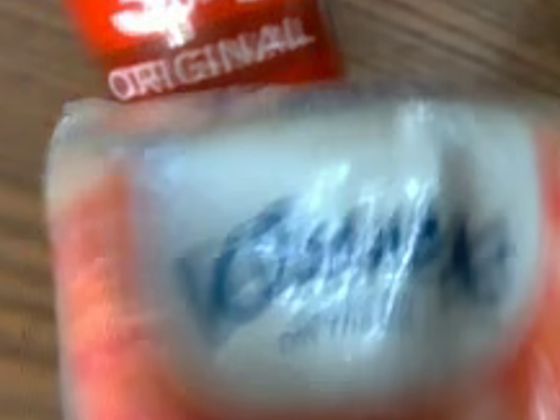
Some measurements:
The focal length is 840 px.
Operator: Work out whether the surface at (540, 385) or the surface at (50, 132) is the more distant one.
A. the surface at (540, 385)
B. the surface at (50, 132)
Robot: B
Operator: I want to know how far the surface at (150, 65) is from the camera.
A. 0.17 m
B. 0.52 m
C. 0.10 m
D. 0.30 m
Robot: C
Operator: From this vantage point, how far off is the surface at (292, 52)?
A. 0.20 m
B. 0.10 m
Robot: B
